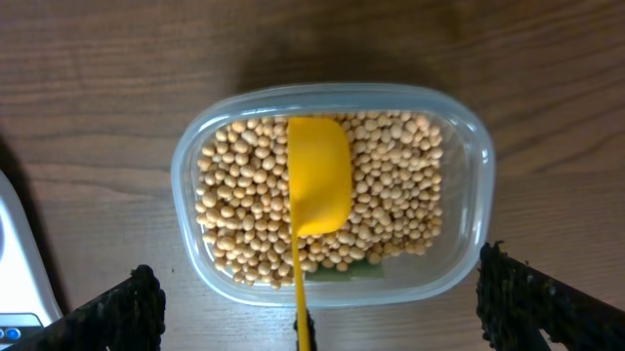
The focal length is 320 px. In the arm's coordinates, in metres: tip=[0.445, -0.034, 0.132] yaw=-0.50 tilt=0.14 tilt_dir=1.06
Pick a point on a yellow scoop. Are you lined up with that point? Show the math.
Yellow scoop: at (319, 166)
Where the gripper would land: (310, 212)
Error right in the picture ≈ 0.005 m
Error up in the picture ≈ 0.021 m
Picture right, in the arm's axes = (cos(yaw), sin(yaw)) = (cos(-0.50), sin(-0.50)) = (0.878, -0.479)
Picture up, in the arm's axes = (-sin(yaw), cos(yaw)) = (0.479, 0.878)
Move = error right × picture right + error up × picture up = 0.005 × (0.878, -0.479) + 0.021 × (0.479, 0.878) = (0.014, 0.016) m
Target = tip + move = (0.445, -0.034) + (0.014, 0.016) = (0.459, -0.018) m
Distance to move = √(0.014² + 0.016²) = 0.021 m
Lined up (within 0.02 m)? 0.021 ≥ 0.02, so no
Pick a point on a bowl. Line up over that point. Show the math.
Bowl: at (415, 277)
Where the gripper would land: (310, 212)
Error right in the picture ≈ 0.061 m
Error up in the picture ≈ -0.049 m
Picture right, in the arm's axes = (cos(yaw), sin(yaw)) = (cos(-0.50), sin(-0.50)) = (0.878, -0.479)
Picture up, in the arm's axes = (-sin(yaw), cos(yaw)) = (0.479, 0.878)
Move = error right × picture right + error up × picture up = 0.061 × (0.878, -0.479) + (-0.049) × (0.479, 0.878) = (0.030, -0.072) m
Target = tip + move = (0.445, -0.034) + (0.030, -0.072) = (0.475, -0.106) m
Distance to move = √(0.030² + (-0.072)²) = 0.078 m
Lined up before moving (within 0.02 m)? 0.078 ≥ 0.02, so no
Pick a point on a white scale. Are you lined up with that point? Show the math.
White scale: at (29, 307)
Where the gripper would land: (310, 212)
Error right in the picture ≈ -0.224 m
Error up in the picture ≈ -0.113 m
Picture right, in the arm's axes = (cos(yaw), sin(yaw)) = (cos(-0.50), sin(-0.50)) = (0.878, -0.479)
Picture up, in the arm's axes = (-sin(yaw), cos(yaw)) = (0.479, 0.878)
Move = error right × picture right + error up × picture up = -0.224 × (0.878, -0.479) + (-0.113) × (0.479, 0.878) = (-0.251, 0.008) m
Target = tip + move = (0.445, -0.034) + (-0.251, 0.008) = (0.194, -0.026) m
Distance to move = √((-0.251)² + 0.008²) = 0.251 m
Lined up (within 0.02 m)? 0.251 ≥ 0.02, so no
